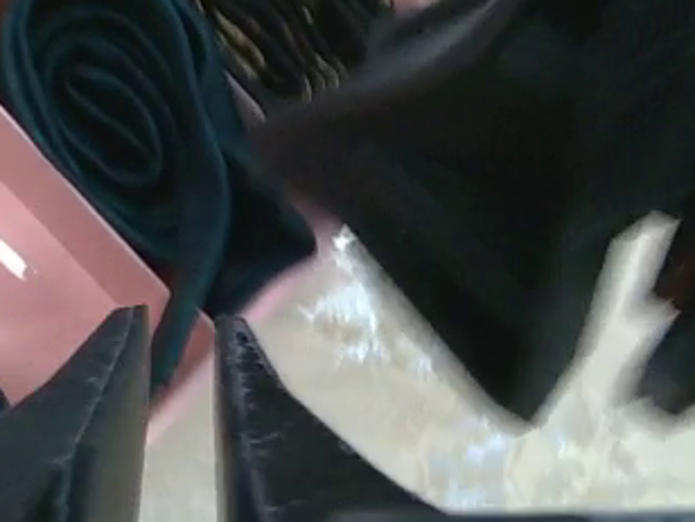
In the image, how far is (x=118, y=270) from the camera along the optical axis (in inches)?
10.74

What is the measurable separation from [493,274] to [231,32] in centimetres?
18.6

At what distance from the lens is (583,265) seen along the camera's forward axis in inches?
4.98

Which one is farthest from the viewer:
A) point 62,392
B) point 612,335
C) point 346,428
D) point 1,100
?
point 612,335

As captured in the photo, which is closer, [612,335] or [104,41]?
[104,41]

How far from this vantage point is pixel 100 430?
9.2 centimetres

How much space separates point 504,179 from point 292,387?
0.727 feet

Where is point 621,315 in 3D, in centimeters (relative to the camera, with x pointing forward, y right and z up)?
(41.3, 12.0, -2.3)

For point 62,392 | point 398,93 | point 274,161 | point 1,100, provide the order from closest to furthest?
point 62,392
point 398,93
point 274,161
point 1,100

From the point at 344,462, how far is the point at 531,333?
0.058 meters

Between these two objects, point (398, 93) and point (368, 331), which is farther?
point (368, 331)

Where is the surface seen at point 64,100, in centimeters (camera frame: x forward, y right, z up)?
(24.8, -8.3, 4.7)

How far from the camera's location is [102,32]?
0.813 ft

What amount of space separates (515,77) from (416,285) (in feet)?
0.161

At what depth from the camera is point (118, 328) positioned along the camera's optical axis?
0.128m

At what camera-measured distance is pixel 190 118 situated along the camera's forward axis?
24.5cm

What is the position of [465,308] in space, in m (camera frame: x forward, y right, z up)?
(0.147, 0.019, -0.007)

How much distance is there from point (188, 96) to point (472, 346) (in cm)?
13.0

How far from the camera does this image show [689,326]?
0.132 m

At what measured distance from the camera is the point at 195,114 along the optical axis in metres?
0.243

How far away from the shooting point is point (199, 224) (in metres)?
0.239

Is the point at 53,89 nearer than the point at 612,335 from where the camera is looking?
Yes
